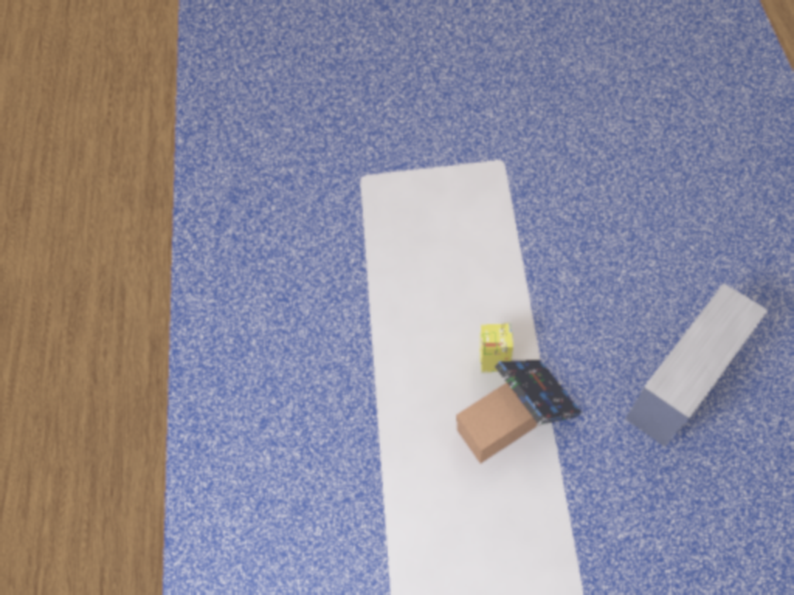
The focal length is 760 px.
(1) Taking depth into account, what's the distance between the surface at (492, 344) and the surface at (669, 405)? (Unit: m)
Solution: 0.198 meters
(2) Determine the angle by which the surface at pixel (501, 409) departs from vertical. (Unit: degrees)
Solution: 90 deg
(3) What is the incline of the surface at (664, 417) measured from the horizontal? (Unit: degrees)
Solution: 90 deg
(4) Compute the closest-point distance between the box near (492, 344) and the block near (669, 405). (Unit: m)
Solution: 0.144 meters
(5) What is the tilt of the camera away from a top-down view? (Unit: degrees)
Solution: 28 deg
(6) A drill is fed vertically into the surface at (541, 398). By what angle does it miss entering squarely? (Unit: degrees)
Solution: 51 deg
